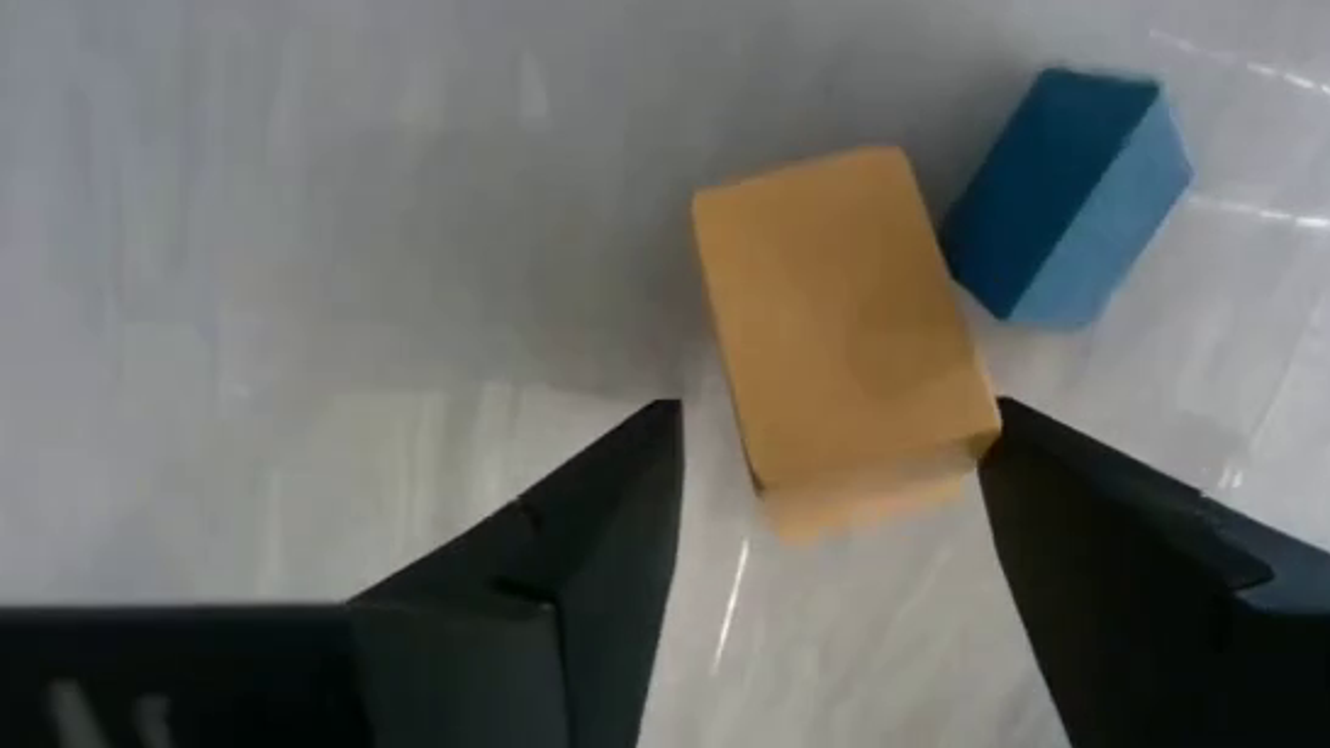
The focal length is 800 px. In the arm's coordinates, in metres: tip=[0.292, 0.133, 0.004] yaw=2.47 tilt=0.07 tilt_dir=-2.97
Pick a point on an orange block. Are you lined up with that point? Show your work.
Orange block: at (839, 337)
Going straight down, the gripper lands at: (852, 441)
Offset right in the picture ~ -0.004 m
Offset up in the picture ~ 0.021 m
Picture right, in the arm's axes = (cos(yaw), sin(yaw)) = (cos(2.47), sin(2.47)) = (-0.783, 0.622)
Picture up, in the arm's axes = (-sin(yaw), cos(yaw)) = (-0.622, -0.783)
Move = offset right * picture right + offset up * picture up = -0.004 * (-0.783, 0.622) + 0.021 * (-0.622, -0.783) = (-0.010, -0.019) m
Target = tip + move = (0.292, 0.133) + (-0.010, -0.019) = (0.282, 0.114) m
Distance to move = sqrt((-0.010)**2 + (-0.019)**2) = 0.021 m
Lined up (within 0.02 m)? 0.021 >= 0.02, so no
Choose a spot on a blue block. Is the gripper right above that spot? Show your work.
Blue block: at (1068, 196)
Going straight down, the gripper lands at: (852, 441)
Offset right in the picture ~ 0.024 m
Offset up in the picture ~ 0.034 m
Picture right, in the arm's axes = (cos(yaw), sin(yaw)) = (cos(2.47), sin(2.47)) = (-0.783, 0.622)
Picture up, in the arm's axes = (-sin(yaw), cos(yaw)) = (-0.622, -0.783)
Move = offset right * picture right + offset up * picture up = 0.024 * (-0.783, 0.622) + 0.034 * (-0.622, -0.783) = (-0.040, -0.012) m
Target = tip + move = (0.292, 0.133) + (-0.040, -0.012) = (0.252, 0.121) m
Distance to move = sqrt((-0.040)**2 + (-0.012)**2) = 0.042 m
Lined up (within 0.02 m)? 0.042 >= 0.02, so no
